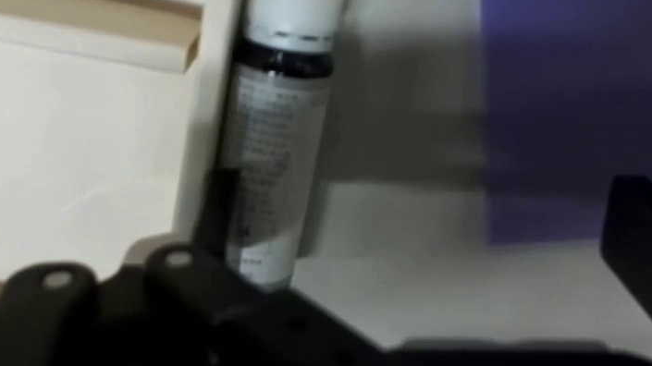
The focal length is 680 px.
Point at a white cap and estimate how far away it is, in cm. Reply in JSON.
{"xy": [295, 6], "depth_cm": 14.9}
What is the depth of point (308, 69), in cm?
15.3
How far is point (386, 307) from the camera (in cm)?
19.1
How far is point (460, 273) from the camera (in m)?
0.187
